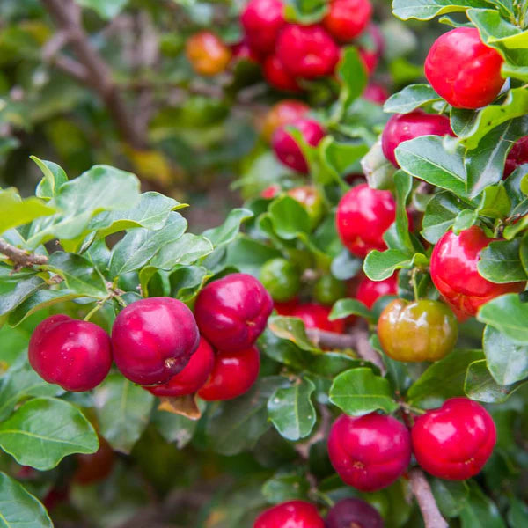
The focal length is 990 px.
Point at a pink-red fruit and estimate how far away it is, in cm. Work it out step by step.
Pixel: (154, 340)
Opposite edges: (122, 374), (185, 305)
Size in the image = √((185 - 122)² + (374 - 305)²) = 93 px
True size ≈ 2.3 cm
Depth = focal length · true size / size in the image = 990 · 2.3 / 93 = 24.5 cm
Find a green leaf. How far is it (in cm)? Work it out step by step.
Pixel: (121, 411)
Opposite edges: (117, 374), (127, 453)
Size in the image = √((127 - 117)² + (453 - 374)²) = 80 px
True size ≈ 2.4 cm
Depth = focal length · true size / size in the image = 990 · 2.4 / 80 = 29.7 cm
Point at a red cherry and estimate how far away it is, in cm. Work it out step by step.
Pixel: (465, 272)
Opposite edges: (447, 231), (478, 309)
Size in the image = √((478 - 447)² + (309 - 231)²) = 84 px
True size ≈ 2.1 cm
Depth = focal length · true size / size in the image = 990 · 2.1 / 84 = 24.8 cm
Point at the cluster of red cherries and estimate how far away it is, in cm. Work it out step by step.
Pixel: (164, 344)
Opposite edges: (30, 360), (262, 330)
Size in the image = √((262 - 30)² + (360 - 330)²) = 234 px
True size ≈ 6.0 cm
Depth = focal length · true size / size in the image = 990 · 6.0 / 234 = 25.4 cm
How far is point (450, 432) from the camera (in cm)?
26.7
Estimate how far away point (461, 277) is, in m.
0.244
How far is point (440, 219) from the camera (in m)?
0.262
